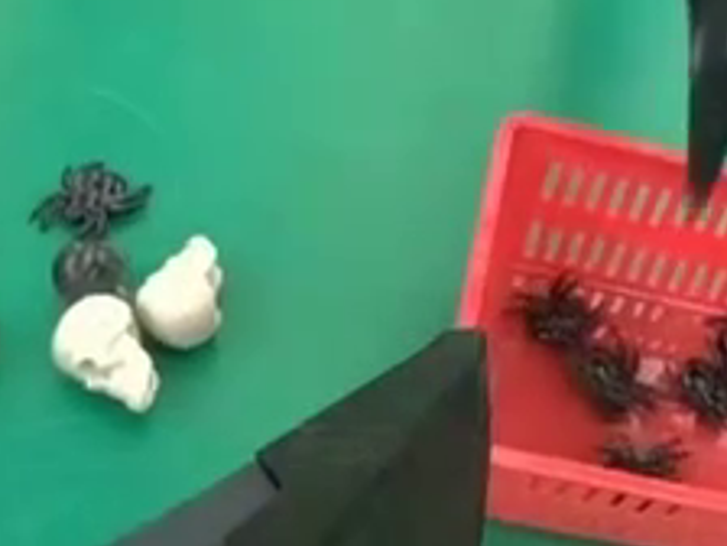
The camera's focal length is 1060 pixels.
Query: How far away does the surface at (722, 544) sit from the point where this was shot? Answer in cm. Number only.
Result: 27.2
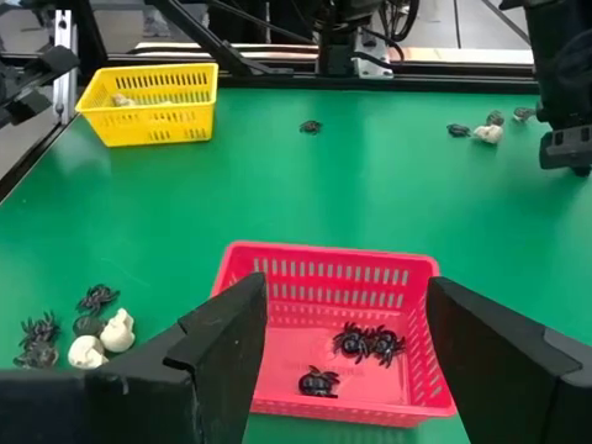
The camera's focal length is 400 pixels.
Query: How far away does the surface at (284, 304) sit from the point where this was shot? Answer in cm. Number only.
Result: 32.0
